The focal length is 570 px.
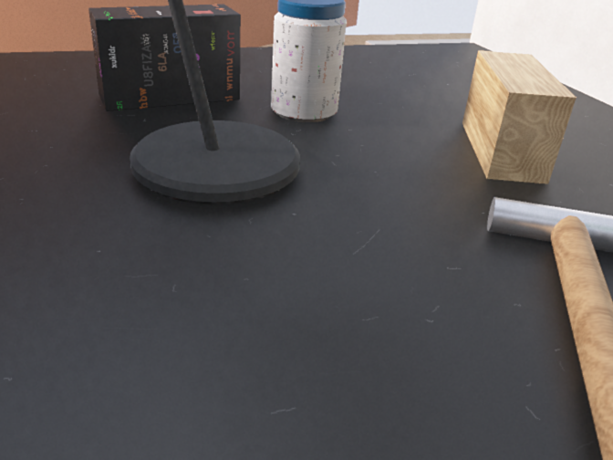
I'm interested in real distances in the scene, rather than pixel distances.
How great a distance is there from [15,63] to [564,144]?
699 mm

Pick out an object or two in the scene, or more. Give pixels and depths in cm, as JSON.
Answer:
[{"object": "jar", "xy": [307, 58], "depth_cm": 59.6}, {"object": "hammer", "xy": [594, 315], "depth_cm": 33.6}, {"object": "box", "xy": [155, 57], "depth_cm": 62.3}, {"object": "block", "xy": [516, 116], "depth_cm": 51.1}]

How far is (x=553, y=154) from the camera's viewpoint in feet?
1.73

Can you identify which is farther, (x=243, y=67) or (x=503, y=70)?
(x=243, y=67)

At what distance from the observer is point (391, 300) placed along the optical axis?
0.37 metres

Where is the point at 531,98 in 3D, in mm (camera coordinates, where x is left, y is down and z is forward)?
(-192, -113, 502)

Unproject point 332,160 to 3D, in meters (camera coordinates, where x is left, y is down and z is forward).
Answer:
(-0.025, -0.067, 0.556)

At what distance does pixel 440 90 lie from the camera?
0.77m

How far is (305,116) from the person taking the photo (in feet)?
2.06

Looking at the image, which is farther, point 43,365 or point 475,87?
point 475,87

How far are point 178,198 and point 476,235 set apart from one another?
0.778 feet

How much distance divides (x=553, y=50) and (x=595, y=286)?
1.946 ft

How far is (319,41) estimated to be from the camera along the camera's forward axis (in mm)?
589

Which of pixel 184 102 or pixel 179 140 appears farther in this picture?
pixel 184 102

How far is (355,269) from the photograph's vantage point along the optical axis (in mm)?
400

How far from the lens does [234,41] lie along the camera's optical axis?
2.137 ft

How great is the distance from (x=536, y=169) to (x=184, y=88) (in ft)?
1.26

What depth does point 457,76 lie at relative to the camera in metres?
0.83
